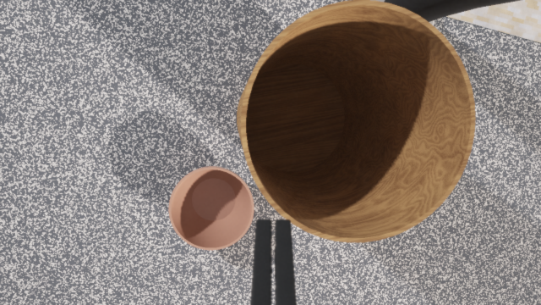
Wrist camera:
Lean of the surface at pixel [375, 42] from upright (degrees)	0°
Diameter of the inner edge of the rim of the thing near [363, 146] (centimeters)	12.8 cm
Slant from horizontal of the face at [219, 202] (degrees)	0°
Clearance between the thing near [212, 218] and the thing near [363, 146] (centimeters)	2.2 cm
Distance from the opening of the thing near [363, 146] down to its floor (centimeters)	23.7 cm
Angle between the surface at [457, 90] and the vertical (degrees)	0°
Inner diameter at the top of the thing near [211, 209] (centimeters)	8.5 cm
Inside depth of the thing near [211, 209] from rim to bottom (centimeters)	4.4 cm
